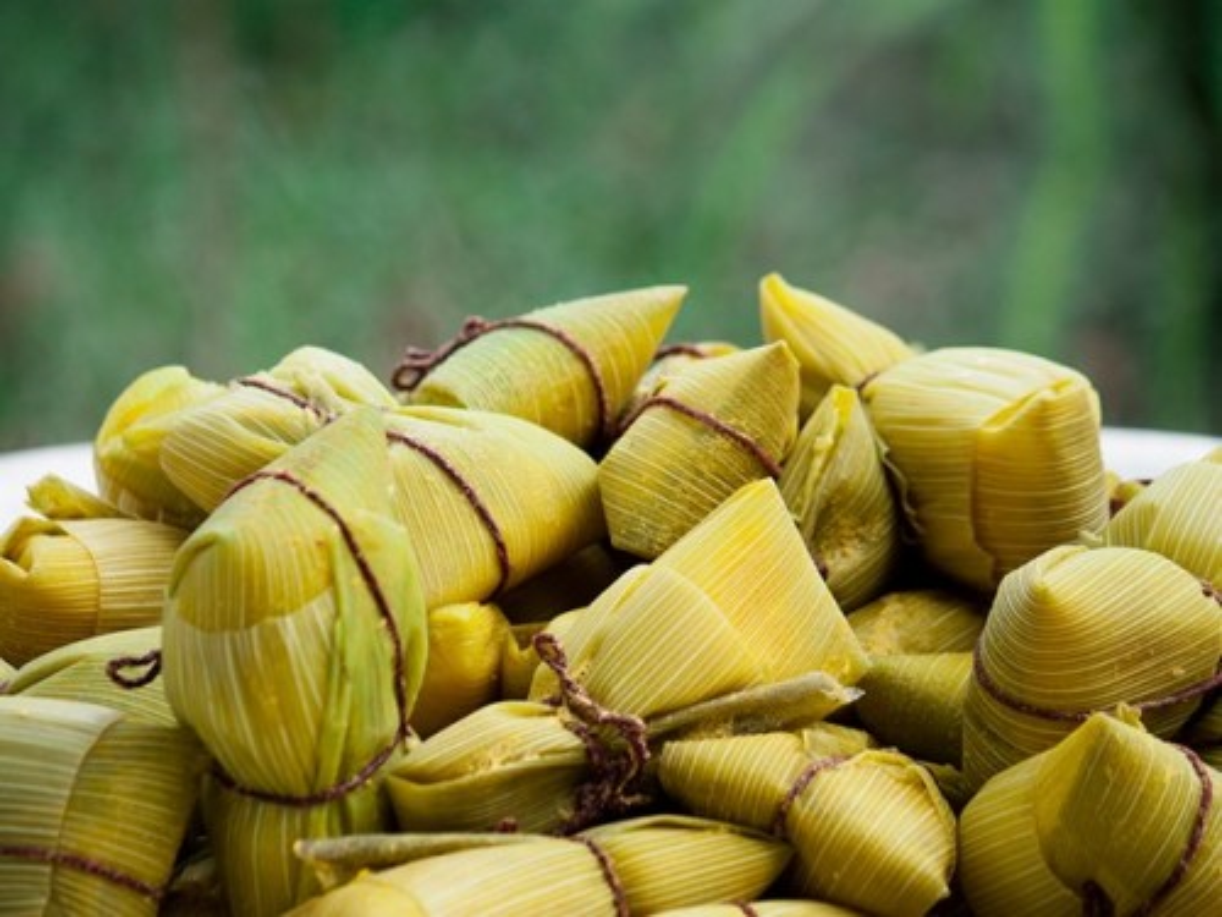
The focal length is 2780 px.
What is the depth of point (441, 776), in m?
0.667
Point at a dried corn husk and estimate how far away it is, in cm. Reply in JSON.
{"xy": [551, 363], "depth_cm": 79.9}
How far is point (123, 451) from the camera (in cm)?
78.8
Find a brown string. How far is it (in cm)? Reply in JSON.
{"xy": [394, 644], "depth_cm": 65.7}
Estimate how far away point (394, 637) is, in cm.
65.7
